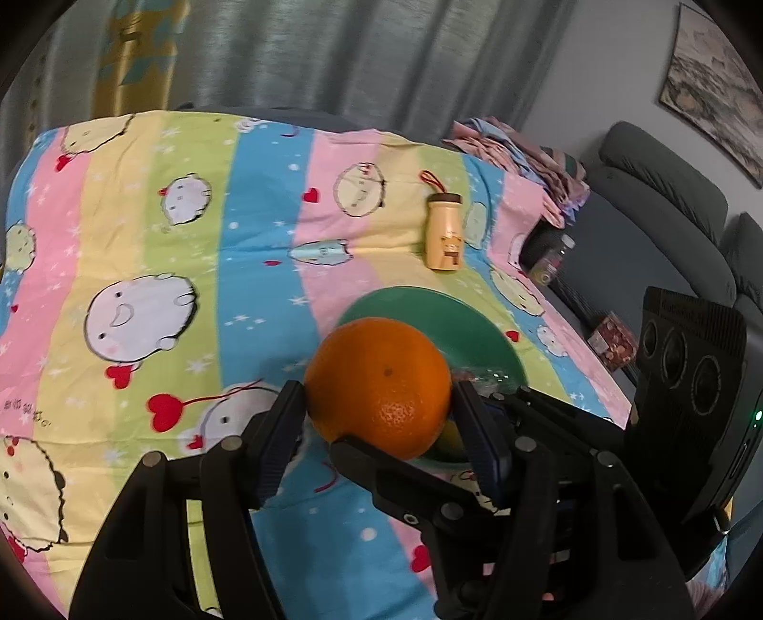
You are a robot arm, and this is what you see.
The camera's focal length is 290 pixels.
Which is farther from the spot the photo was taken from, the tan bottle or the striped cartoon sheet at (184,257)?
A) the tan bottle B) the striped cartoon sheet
A
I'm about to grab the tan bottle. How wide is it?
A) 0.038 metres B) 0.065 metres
B
